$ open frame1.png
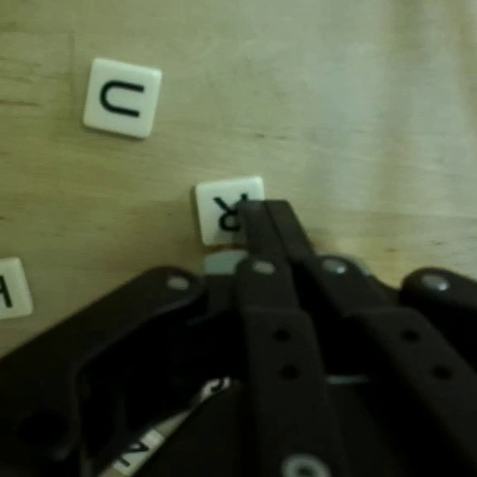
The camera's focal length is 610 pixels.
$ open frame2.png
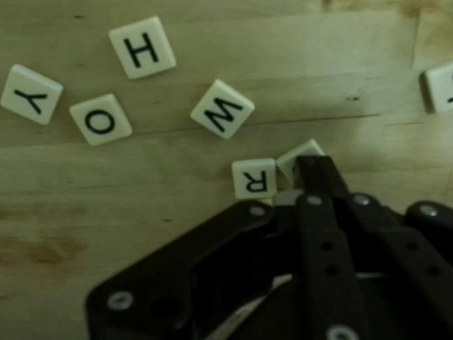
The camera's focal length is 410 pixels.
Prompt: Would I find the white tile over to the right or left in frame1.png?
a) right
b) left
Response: b) left

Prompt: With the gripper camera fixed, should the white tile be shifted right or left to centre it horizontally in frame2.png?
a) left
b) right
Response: b) right

